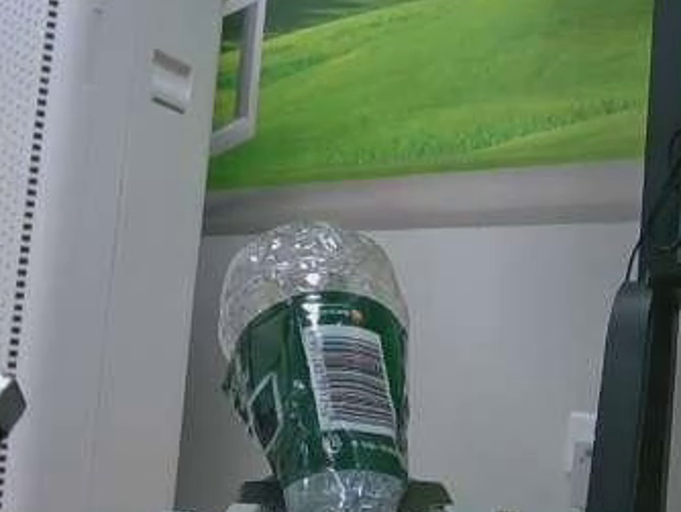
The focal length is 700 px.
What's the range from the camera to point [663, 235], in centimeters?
71.9 cm

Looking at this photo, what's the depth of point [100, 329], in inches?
30.1 in

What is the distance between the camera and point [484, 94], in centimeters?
95.5 cm

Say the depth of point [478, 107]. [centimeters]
95.8 cm

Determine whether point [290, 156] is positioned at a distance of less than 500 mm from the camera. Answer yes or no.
no

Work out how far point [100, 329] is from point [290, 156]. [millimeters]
464 mm

